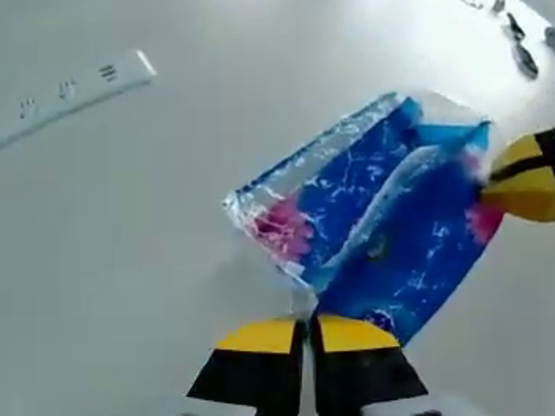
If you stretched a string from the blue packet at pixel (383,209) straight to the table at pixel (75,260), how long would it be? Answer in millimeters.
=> Roughly 178 millimeters
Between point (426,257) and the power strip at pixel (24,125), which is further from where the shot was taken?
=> The power strip at pixel (24,125)
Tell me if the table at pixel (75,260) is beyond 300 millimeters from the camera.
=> No
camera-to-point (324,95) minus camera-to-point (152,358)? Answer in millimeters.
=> Roughly 137 millimeters
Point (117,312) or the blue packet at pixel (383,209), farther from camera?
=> Point (117,312)
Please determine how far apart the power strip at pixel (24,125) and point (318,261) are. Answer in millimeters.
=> Roughly 265 millimeters
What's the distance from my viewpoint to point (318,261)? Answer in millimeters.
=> Roughly 135 millimeters
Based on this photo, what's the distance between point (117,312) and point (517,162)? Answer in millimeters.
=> Roughly 242 millimeters
